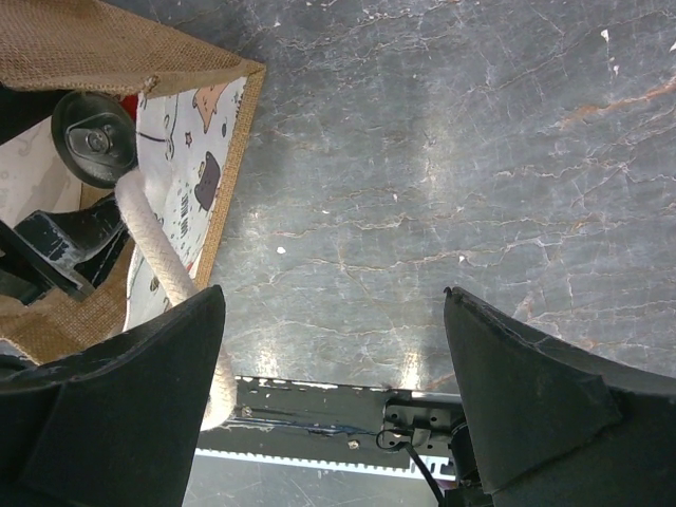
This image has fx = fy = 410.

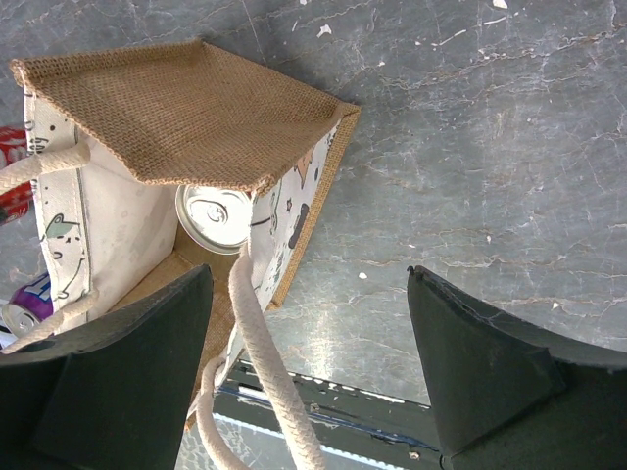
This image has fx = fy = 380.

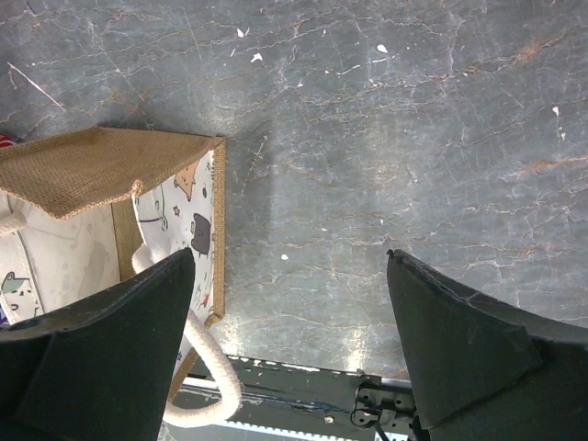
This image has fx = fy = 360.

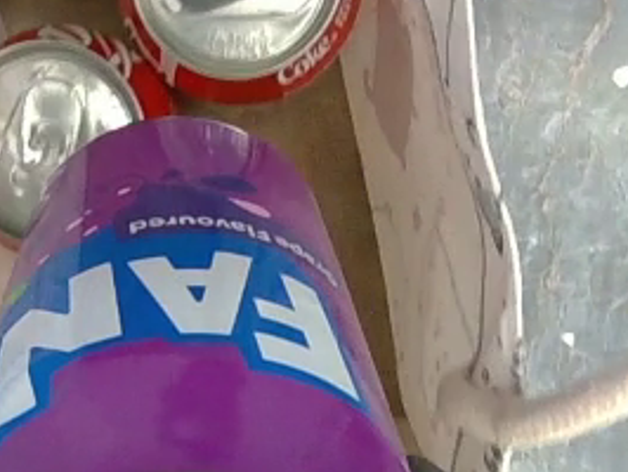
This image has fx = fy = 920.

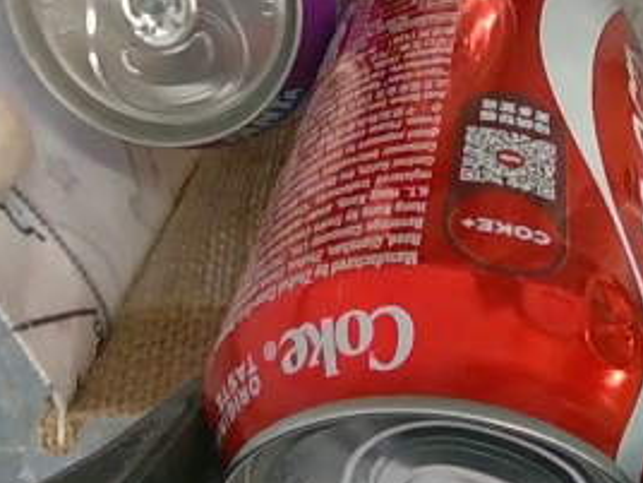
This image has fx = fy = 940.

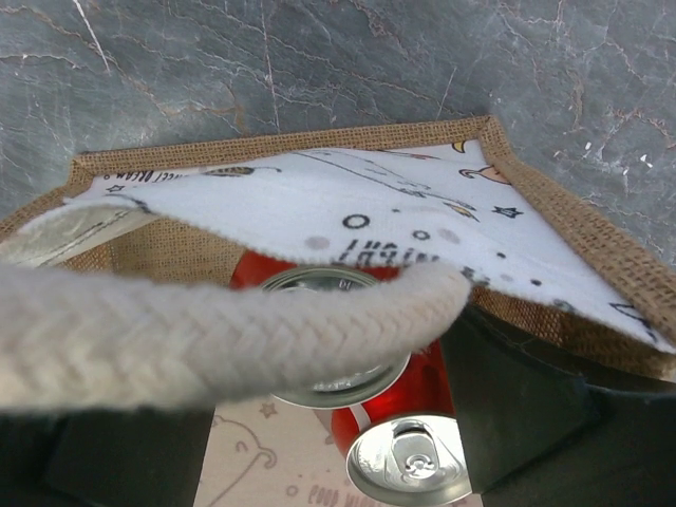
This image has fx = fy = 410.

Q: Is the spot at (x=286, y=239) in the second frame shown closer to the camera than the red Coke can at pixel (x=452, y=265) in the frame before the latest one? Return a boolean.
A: false
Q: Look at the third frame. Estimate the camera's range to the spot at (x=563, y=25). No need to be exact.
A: approx. 29 cm
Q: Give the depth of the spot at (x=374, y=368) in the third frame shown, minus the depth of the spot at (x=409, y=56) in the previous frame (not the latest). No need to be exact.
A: 30 cm
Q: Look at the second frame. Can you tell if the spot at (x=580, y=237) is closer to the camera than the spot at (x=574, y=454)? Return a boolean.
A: false
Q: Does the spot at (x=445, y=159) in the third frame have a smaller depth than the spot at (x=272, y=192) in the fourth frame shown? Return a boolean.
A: false
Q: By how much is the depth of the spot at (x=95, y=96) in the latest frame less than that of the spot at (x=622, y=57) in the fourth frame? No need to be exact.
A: 16 cm
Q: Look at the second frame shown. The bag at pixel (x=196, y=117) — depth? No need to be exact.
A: approx. 22 cm
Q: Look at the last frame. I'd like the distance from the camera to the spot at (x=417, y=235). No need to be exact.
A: approx. 8 cm
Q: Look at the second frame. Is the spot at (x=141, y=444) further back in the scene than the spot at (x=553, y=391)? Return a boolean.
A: true
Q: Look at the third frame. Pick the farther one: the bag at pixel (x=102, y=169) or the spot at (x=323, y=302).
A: the spot at (x=323, y=302)
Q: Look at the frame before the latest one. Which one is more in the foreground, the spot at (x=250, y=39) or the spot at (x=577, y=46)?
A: the spot at (x=577, y=46)
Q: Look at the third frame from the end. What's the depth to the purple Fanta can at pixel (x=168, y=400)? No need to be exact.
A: approx. 10 cm
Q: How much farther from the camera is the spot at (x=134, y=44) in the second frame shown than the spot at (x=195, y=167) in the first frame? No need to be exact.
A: 6 cm
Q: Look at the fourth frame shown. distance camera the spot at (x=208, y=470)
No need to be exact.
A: approx. 10 cm
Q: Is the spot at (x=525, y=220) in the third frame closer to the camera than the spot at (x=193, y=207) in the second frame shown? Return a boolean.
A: false
